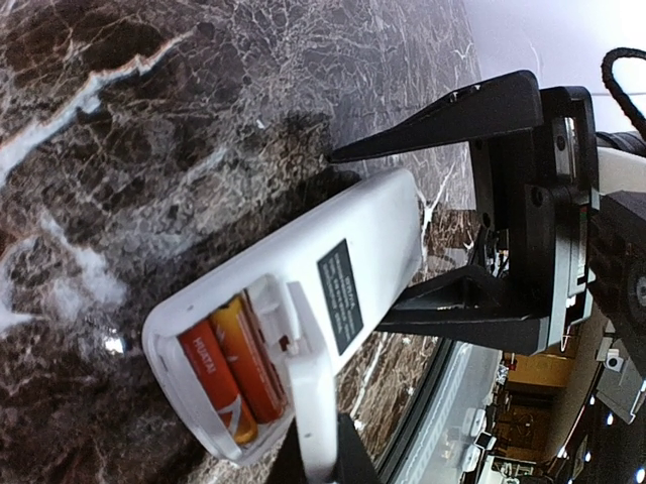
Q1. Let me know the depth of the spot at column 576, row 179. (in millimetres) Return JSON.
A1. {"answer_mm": 108}

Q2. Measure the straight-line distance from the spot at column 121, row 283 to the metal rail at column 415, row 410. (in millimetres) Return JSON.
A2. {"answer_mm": 243}

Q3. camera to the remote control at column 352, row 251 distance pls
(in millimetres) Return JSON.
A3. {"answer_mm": 114}

